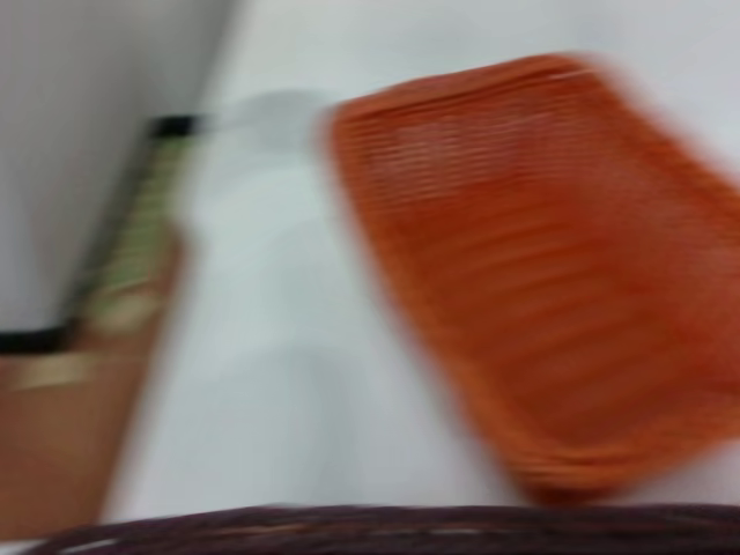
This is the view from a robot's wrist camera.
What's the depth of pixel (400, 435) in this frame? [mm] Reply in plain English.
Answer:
In this image, the depth of pixel (400, 435) is roughly 365 millimetres.
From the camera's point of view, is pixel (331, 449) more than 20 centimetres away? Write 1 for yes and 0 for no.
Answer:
1
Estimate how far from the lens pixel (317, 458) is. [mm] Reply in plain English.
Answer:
From the lens, pixel (317, 458) is about 355 millimetres away.
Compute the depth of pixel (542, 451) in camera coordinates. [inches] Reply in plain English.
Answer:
The camera sees pixel (542, 451) at a depth of 10.5 inches.
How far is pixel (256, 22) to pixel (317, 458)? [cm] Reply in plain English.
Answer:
A straight line from pixel (256, 22) to pixel (317, 458) would be 54.0 centimetres long.
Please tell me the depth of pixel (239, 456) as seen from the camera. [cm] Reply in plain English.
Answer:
The estimated depth of pixel (239, 456) from the camera is 35.5 centimetres.
